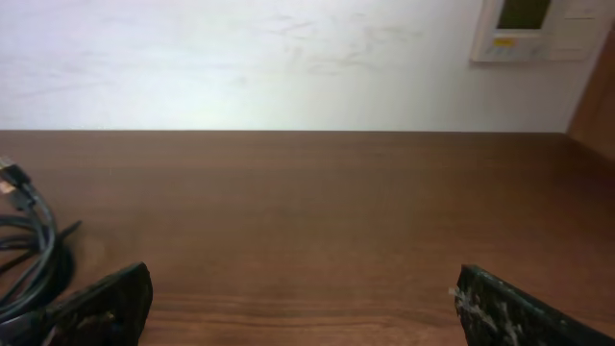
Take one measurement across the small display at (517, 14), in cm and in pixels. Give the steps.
True size ≈ 7.8 cm
Edge pixels: (501, 14), (546, 14)
Apparent size = 546 - 501 = 45 px
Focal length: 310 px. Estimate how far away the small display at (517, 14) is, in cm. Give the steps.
Depth = focal length * true size / apparent size = 310 * 7.8 / 45 = 53.7 cm
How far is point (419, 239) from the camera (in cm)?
35.7
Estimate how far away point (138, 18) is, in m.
0.518
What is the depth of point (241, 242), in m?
0.350
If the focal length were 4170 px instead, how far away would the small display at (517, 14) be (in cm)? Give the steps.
Depth = focal length * true size / apparent size = 4170 * 7.8 / 45 = 722.8 cm
